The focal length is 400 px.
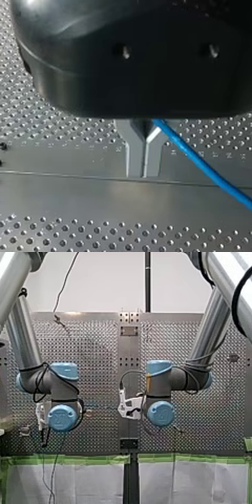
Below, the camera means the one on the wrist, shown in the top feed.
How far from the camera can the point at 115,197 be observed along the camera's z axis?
1.696ft

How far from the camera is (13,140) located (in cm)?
57.8

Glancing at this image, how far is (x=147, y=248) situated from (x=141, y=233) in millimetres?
20

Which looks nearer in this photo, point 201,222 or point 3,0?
point 201,222

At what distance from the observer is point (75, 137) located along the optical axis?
0.587 metres

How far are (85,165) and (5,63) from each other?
0.271m

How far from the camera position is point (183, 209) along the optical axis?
1.670ft

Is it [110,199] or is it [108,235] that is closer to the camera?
[108,235]

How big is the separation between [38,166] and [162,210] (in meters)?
0.182

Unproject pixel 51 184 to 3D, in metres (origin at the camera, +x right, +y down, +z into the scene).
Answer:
(-0.100, 0.079, 0.527)

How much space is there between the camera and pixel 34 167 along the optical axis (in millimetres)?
545

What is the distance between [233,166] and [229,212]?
77 millimetres

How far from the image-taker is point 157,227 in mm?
489

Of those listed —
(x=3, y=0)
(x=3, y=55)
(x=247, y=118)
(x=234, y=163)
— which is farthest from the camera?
(x=3, y=0)

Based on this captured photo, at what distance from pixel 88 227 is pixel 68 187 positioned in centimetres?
6.7

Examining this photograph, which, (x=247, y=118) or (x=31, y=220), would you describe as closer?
(x=31, y=220)

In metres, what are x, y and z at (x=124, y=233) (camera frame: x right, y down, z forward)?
(-0.002, 0.132, 0.482)

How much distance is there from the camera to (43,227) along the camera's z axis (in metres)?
0.482

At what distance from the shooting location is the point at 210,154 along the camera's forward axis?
0.576 meters

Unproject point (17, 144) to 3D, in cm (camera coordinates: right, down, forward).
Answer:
(-15.8, 2.7, 57.3)

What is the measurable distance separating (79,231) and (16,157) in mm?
150

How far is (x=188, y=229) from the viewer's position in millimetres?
491

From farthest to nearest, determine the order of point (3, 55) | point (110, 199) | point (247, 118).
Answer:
1. point (3, 55)
2. point (247, 118)
3. point (110, 199)
